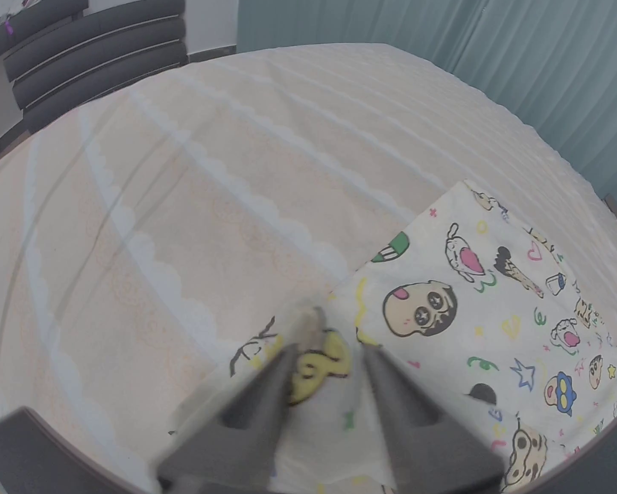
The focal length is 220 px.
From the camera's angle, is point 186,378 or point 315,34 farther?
point 315,34

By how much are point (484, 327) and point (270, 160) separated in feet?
0.666

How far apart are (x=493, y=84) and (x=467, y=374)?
1.370 m

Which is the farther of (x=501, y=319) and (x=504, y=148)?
(x=504, y=148)

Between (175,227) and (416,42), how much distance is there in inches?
55.78

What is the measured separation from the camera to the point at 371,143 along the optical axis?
217 mm

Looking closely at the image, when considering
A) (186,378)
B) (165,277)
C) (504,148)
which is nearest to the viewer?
(186,378)

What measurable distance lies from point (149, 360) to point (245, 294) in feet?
0.199

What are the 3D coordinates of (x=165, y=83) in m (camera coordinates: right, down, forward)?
(-0.213, -0.229, 0.240)

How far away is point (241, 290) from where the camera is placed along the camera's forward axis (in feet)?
0.388

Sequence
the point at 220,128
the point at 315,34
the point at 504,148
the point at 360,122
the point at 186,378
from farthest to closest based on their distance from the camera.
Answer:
the point at 315,34 → the point at 504,148 → the point at 360,122 → the point at 220,128 → the point at 186,378

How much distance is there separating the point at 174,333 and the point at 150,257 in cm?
4.9

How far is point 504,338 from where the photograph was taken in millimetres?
111

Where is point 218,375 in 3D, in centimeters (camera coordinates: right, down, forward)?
(-4.3, 6.1, 9.4)

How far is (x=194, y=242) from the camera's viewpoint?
12.8 centimetres

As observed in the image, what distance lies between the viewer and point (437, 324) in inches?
4.44

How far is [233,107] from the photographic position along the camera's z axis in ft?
0.711

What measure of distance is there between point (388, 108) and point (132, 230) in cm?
34.5

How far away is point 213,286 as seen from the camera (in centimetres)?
11.7

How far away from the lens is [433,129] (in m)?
0.275

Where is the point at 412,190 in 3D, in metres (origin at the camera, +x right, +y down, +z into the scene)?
(0.095, -0.051, 0.186)

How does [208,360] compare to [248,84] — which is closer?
[208,360]

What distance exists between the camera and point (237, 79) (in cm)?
26.3
